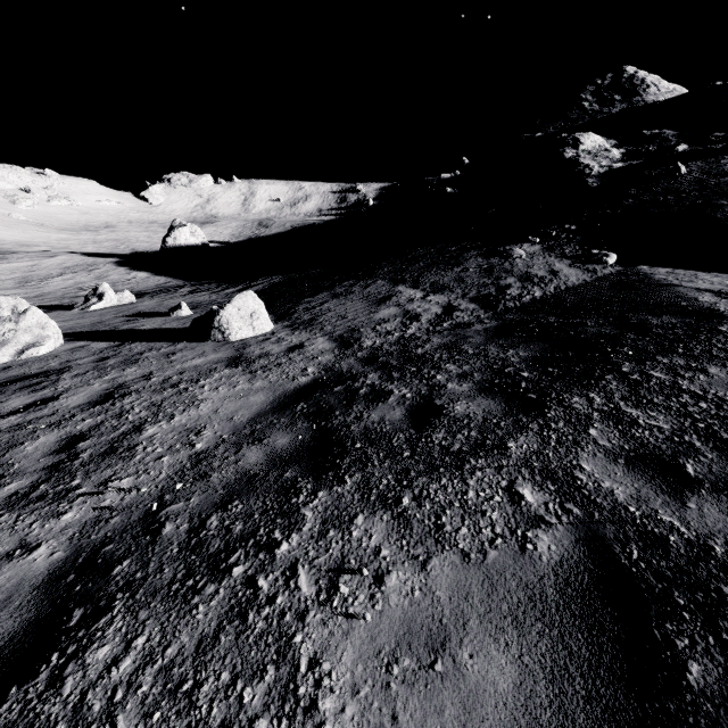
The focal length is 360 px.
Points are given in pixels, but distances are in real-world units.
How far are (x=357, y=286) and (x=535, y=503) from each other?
36.5ft

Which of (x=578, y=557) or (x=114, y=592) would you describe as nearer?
(x=578, y=557)

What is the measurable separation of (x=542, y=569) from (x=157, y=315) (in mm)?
14039

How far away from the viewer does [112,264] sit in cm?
3381

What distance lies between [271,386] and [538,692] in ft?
15.2

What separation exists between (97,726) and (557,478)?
116 inches

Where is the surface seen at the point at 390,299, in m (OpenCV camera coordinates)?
(0.75, -1.80, 10.17)

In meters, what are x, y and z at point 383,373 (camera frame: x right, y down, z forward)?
(0.30, 0.14, 5.40)

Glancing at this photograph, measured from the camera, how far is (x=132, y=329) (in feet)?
35.4

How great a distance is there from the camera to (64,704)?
1.72 metres

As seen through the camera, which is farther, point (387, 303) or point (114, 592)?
point (387, 303)

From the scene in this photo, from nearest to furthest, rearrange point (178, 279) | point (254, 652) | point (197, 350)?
point (254, 652), point (197, 350), point (178, 279)

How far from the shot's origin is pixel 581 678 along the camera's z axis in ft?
5.24

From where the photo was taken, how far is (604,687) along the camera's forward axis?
156 cm

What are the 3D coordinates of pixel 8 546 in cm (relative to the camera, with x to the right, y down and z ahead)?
(-277, 142, 283)

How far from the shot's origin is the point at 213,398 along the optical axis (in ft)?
17.1

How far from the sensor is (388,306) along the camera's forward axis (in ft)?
31.3

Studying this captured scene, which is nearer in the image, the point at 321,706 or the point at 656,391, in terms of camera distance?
the point at 321,706

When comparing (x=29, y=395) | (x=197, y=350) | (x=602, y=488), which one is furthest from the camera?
(x=197, y=350)

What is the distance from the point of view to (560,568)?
2.07m

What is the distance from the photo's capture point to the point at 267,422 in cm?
440

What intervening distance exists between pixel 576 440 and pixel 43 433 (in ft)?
19.6

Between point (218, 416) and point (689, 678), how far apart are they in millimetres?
4558
